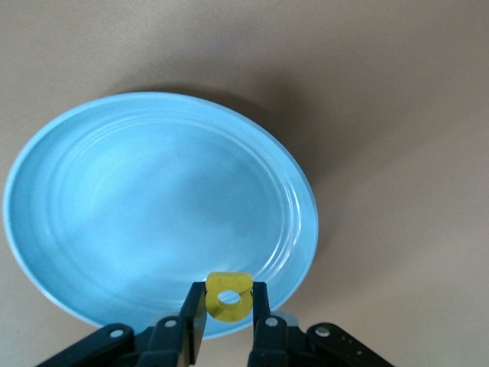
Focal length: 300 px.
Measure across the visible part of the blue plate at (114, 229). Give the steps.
True size ~ 18.8 cm
Opposite edges: (6, 234), (308, 183)
Apparent size = sqrt((308 - 6)**2 + (234 - 183)**2) = 306 px
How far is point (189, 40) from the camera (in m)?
0.164
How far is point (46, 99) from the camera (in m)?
0.173
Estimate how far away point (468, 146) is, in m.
0.205
